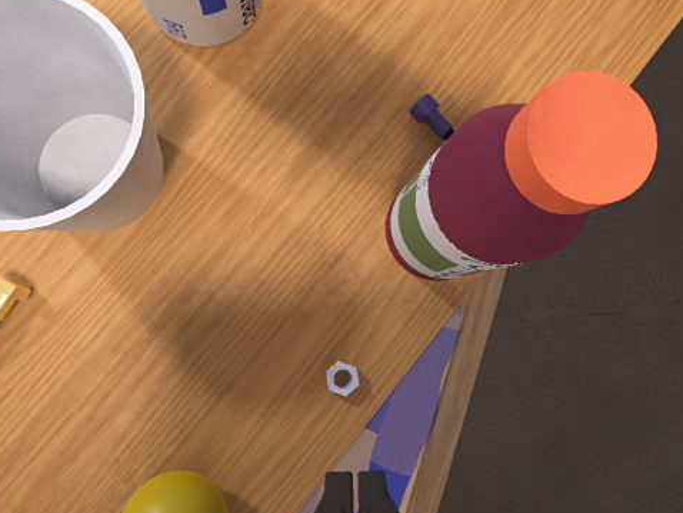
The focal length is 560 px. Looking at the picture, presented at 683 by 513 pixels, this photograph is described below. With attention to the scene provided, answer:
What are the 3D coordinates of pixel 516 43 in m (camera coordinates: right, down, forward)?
(0.085, -0.103, 0.270)

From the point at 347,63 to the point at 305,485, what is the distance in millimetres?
190

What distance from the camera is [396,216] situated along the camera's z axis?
0.228m

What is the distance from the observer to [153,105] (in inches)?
9.92

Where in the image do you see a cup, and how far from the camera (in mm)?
[22, 113], 222 mm

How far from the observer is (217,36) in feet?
0.807

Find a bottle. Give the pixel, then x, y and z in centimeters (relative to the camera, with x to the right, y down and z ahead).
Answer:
[522, 177], at (4.2, -1.8, 12.9)

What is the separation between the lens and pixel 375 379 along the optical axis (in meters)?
0.248

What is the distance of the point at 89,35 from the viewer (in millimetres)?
186

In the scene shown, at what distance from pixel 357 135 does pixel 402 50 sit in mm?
46

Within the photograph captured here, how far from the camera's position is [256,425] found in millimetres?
242

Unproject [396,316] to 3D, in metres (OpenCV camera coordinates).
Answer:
(0.025, 0.027, 0.252)

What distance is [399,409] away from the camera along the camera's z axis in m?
0.248

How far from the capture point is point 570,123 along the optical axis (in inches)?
4.83

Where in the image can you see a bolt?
[432,116]

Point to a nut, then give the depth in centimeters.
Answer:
(349, 386), 24.0 centimeters

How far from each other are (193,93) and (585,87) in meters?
0.181
